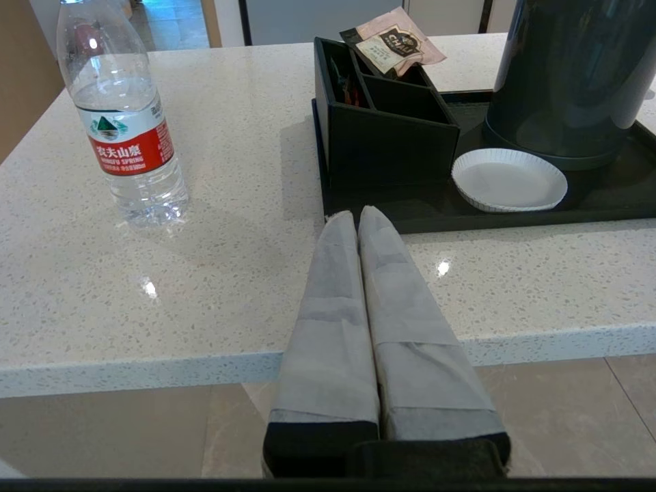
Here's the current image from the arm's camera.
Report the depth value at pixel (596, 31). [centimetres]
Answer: 37.7 cm
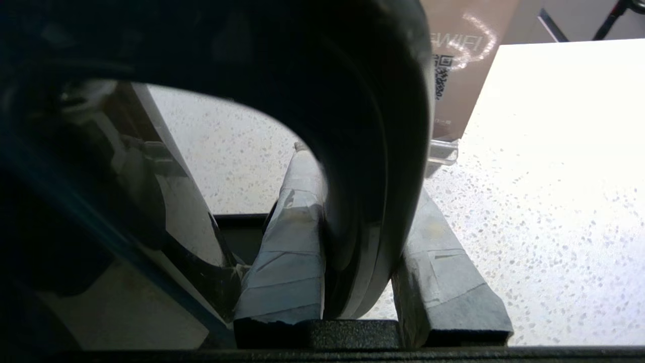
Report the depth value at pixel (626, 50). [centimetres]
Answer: 38.5 cm
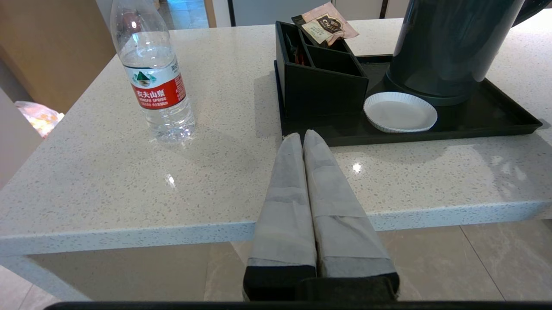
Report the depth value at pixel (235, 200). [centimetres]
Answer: 32.9 cm
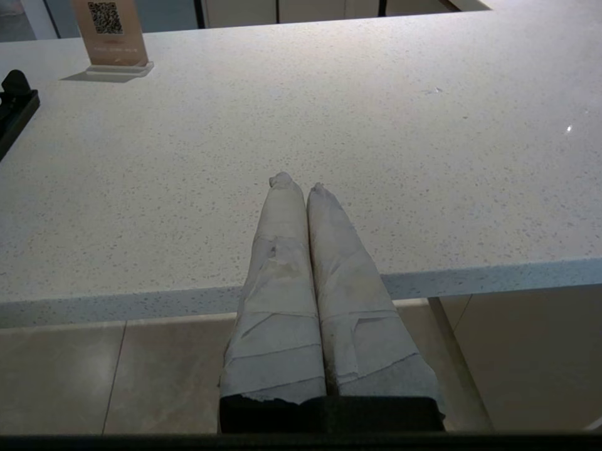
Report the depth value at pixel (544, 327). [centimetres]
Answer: 78.2 cm
